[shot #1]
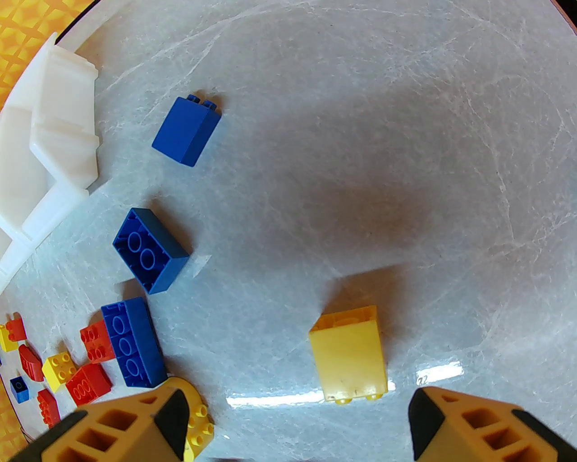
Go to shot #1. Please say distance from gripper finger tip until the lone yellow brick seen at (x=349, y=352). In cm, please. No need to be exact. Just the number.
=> 5
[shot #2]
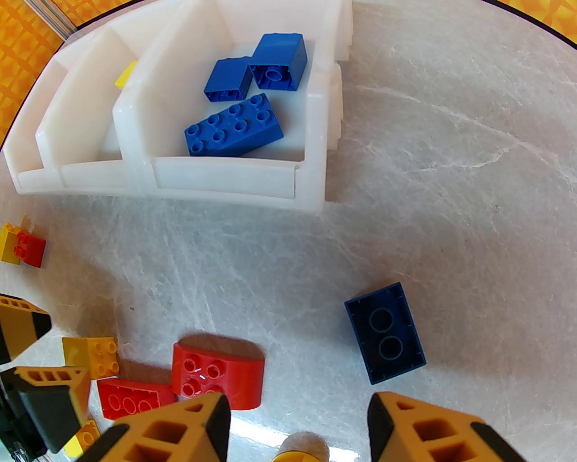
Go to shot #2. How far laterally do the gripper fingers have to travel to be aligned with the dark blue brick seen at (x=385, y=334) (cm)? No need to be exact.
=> right 5
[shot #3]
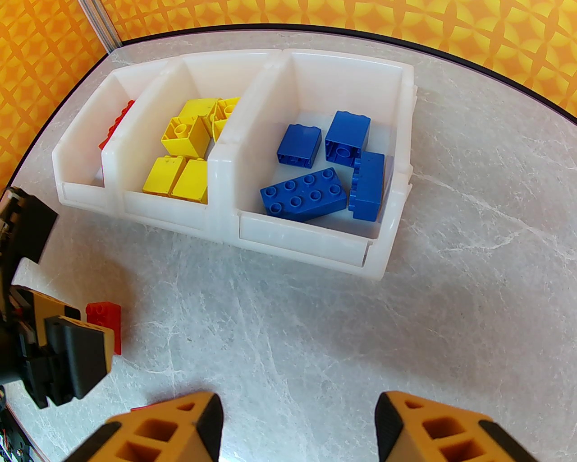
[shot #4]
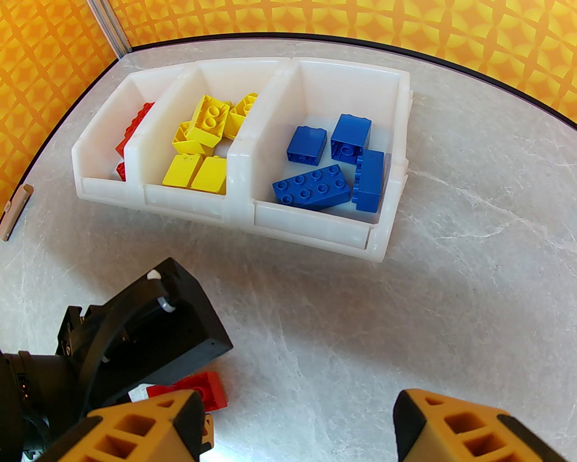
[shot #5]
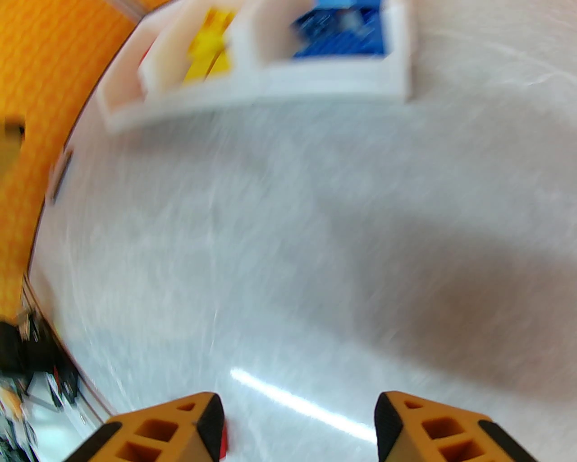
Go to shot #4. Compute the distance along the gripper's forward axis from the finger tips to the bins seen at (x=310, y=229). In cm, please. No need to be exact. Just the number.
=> 15
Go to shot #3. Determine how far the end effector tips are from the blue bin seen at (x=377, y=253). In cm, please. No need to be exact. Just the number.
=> 12
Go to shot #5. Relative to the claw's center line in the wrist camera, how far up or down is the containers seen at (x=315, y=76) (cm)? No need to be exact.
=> up 11
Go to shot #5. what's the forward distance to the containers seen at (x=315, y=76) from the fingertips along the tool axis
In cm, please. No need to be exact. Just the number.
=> 16
